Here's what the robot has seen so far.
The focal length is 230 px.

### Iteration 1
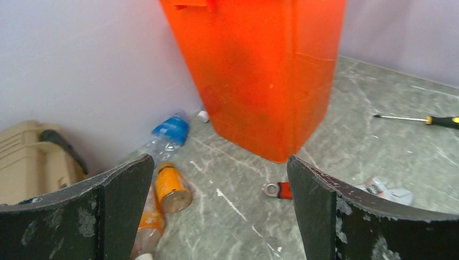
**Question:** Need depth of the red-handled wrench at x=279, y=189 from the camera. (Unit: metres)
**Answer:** Roughly 0.461 m

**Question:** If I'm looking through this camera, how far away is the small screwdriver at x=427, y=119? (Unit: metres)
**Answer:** Roughly 0.505 m

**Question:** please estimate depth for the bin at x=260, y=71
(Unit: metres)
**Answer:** Roughly 0.357 m

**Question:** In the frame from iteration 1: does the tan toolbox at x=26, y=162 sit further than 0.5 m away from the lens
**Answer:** No


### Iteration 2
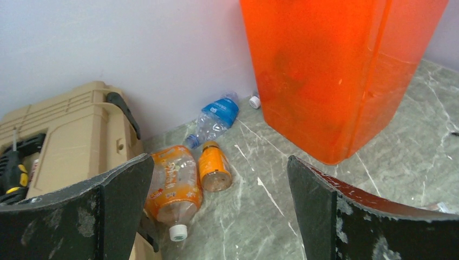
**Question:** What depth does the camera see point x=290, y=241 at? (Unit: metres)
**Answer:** Roughly 0.398 m

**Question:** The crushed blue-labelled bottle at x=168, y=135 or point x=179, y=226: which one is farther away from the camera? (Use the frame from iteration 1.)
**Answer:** The crushed blue-labelled bottle at x=168, y=135

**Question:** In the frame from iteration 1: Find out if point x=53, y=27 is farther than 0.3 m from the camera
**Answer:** Yes


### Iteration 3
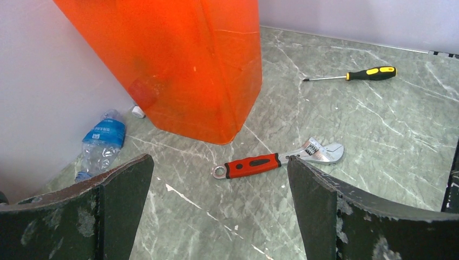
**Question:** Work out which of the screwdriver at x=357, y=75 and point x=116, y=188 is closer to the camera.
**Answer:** Point x=116, y=188


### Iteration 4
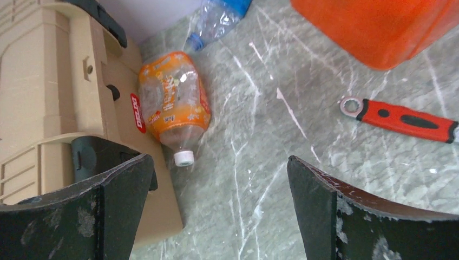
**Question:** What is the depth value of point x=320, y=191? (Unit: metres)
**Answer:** Roughly 0.095 m

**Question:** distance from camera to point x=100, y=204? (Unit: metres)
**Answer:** Roughly 0.089 m


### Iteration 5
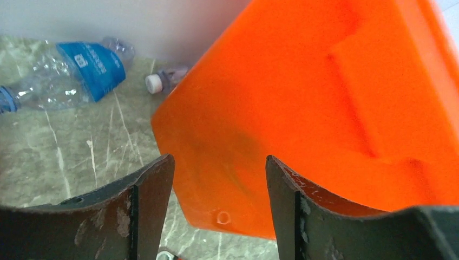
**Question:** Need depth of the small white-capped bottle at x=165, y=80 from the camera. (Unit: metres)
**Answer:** Roughly 0.416 m

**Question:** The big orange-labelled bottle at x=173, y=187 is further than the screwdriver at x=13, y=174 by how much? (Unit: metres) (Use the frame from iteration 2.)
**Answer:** Roughly 0.116 m

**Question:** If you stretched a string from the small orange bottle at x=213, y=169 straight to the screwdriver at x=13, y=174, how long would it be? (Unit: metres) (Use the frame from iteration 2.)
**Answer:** Roughly 0.306 m

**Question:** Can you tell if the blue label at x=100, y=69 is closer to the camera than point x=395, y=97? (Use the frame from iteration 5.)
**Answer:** No

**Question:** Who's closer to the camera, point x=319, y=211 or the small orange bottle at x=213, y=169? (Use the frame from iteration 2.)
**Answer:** Point x=319, y=211

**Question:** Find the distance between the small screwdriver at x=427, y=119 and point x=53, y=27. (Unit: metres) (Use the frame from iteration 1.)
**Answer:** Roughly 0.793 m

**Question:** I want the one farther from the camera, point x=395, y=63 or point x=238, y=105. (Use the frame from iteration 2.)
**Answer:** Point x=238, y=105

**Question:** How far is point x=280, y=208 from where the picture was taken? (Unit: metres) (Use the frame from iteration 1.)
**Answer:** Roughly 0.447 m

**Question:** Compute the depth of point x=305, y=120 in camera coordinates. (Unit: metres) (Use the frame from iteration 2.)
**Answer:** Roughly 0.459 m

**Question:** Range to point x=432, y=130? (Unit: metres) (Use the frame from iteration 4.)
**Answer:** Roughly 0.292 m

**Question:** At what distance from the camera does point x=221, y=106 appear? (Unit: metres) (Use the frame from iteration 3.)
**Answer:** Roughly 0.428 m

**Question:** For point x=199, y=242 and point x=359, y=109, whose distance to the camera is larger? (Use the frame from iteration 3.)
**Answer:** Point x=359, y=109

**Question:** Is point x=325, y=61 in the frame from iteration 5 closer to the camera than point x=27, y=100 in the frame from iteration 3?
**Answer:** Yes

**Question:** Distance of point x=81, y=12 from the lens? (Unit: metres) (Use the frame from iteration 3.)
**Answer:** Roughly 0.340 m

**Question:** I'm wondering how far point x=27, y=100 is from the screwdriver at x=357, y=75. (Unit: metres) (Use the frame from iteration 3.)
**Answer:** Roughly 0.725 m

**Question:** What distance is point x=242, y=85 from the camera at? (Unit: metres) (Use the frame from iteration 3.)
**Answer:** Roughly 0.481 m

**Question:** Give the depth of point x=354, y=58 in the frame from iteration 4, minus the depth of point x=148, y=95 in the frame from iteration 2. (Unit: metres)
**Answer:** -0.228 m

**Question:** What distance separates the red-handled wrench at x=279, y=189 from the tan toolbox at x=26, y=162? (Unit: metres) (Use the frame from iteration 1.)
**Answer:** Roughly 0.428 m

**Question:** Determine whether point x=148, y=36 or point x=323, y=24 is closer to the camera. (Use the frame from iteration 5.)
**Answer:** Point x=323, y=24

